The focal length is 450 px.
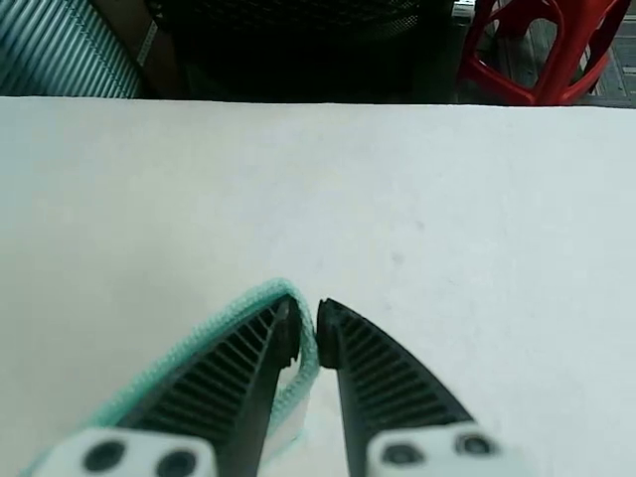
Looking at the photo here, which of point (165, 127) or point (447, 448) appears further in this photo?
point (165, 127)

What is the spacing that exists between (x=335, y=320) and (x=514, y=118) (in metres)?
0.34

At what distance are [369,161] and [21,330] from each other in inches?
11.85

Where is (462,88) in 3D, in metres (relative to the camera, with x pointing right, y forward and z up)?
(0.376, 1.267, 0.423)

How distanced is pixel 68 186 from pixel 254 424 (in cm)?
36.1

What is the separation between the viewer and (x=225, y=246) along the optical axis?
0.36 meters

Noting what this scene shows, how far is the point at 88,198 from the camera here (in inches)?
15.00

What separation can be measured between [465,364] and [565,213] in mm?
150

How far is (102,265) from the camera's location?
13.94 inches

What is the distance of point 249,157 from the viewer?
1.285 ft

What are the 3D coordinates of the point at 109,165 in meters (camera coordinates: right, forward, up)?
(-0.192, 0.394, 0.064)

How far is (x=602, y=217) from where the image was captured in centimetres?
35.6

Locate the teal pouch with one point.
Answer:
[214, 336]

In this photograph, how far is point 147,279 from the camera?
348mm

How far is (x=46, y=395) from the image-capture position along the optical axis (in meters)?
0.32

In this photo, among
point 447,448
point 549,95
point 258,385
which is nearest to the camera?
point 447,448

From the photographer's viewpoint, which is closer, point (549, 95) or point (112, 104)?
point (112, 104)

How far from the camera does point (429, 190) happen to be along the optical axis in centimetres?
37.2
